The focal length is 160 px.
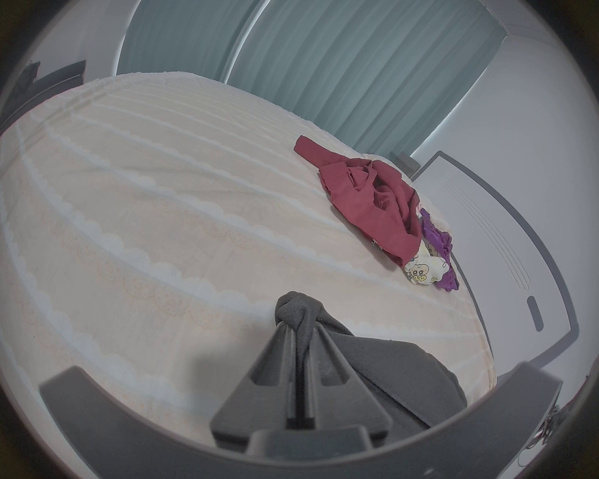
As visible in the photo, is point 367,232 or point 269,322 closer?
point 269,322

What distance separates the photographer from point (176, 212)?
13.2 centimetres

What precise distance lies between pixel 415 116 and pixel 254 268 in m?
1.800

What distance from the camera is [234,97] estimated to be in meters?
0.556

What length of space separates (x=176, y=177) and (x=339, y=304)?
0.235 meters

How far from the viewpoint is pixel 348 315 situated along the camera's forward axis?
16.1cm

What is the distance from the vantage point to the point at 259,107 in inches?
23.25

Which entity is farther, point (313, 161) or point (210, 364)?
point (313, 161)

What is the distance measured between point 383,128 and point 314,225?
1.568 metres

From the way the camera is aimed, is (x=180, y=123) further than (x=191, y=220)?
Yes

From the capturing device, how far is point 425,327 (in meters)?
0.214

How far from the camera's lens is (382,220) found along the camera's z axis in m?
0.227

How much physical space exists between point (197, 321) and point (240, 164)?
0.223 m

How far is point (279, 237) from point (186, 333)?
0.414 feet

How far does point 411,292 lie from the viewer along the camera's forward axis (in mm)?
252

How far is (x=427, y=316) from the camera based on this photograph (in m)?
0.236

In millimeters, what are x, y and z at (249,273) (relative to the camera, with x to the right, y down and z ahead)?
(-43, 30, 138)

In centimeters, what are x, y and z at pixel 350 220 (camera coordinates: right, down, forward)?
(8.3, -3.0, 24.9)

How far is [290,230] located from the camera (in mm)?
193

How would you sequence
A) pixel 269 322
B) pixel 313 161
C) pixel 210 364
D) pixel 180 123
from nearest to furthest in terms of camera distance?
pixel 210 364
pixel 269 322
pixel 180 123
pixel 313 161

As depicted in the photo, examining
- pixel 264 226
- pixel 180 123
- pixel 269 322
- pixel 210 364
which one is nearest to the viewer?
pixel 210 364

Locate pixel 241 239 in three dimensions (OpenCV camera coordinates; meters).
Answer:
(-0.056, 0.000, 0.153)

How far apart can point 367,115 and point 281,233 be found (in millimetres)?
1530
